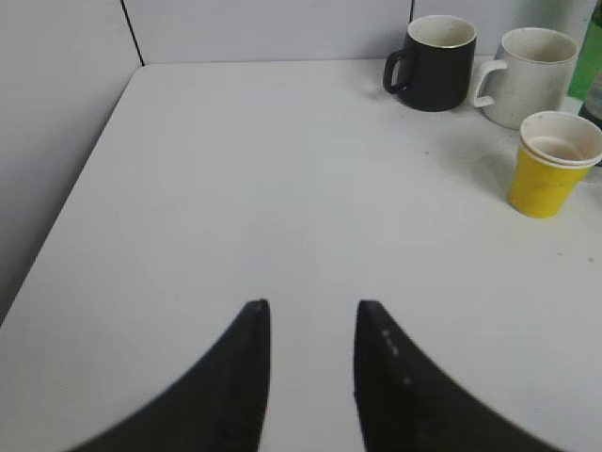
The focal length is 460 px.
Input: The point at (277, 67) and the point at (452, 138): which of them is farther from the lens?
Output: The point at (277, 67)
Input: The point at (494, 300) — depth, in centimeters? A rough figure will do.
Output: 39 cm
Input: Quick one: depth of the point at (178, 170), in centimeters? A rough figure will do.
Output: 52 cm
